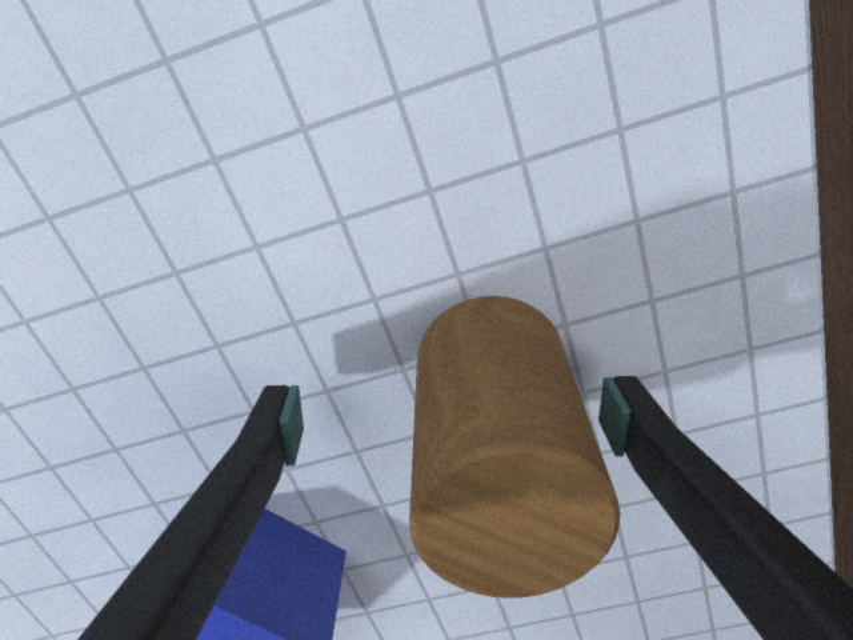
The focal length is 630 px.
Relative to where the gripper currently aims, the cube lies 5.3 cm to the left and 6.6 cm down.
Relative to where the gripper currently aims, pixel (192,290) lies 7.2 cm to the left and 2.5 cm up.
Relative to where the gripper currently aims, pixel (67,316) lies 11.0 cm to the left and 1.7 cm up.
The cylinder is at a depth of 11.9 cm.
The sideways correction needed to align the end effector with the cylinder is 0.7 cm to the right.
